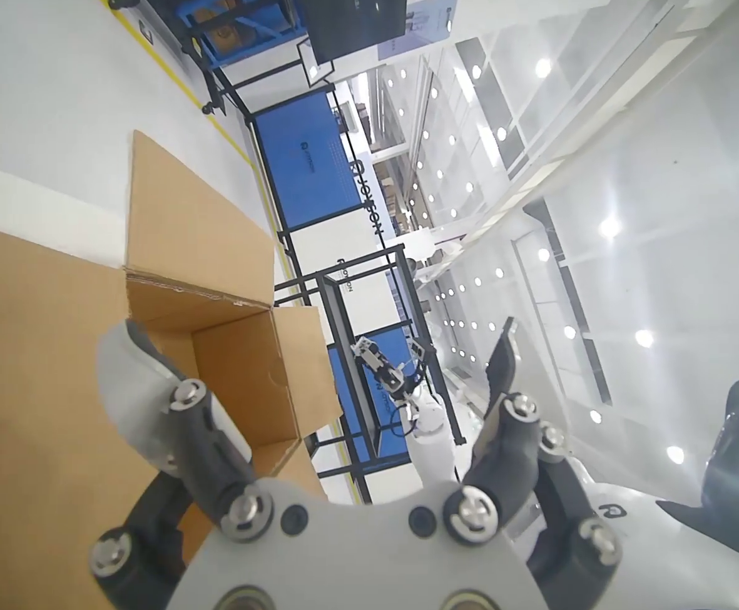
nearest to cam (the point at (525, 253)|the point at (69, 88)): The point at (69, 88).
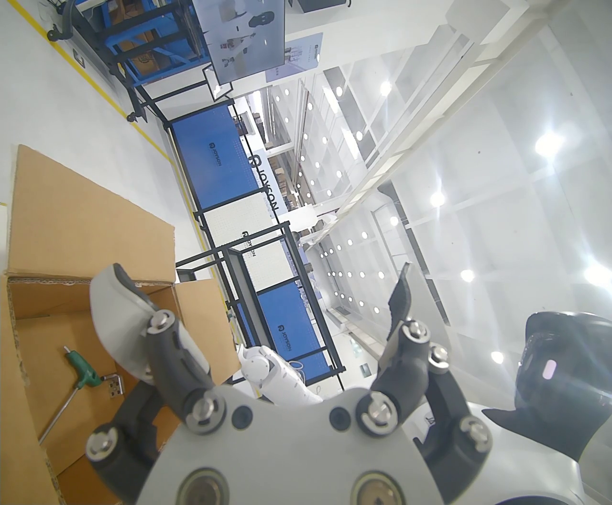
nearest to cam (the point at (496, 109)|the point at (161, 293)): The point at (161, 293).
